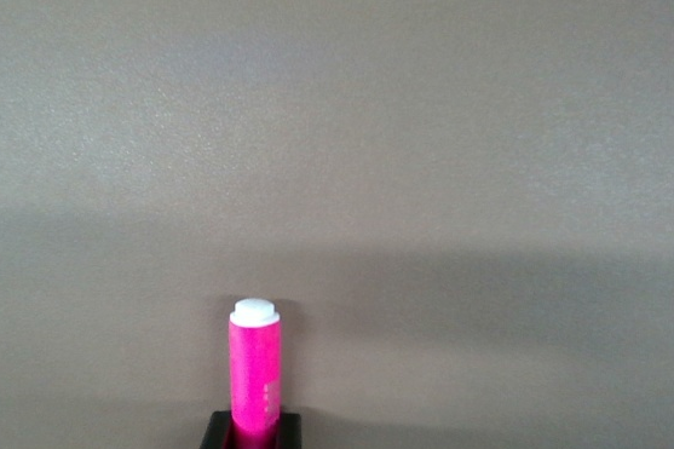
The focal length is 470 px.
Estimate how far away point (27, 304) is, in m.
0.17
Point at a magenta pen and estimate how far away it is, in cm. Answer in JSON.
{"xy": [255, 328], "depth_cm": 14.0}
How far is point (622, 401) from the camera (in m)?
0.15
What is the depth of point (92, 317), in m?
0.16
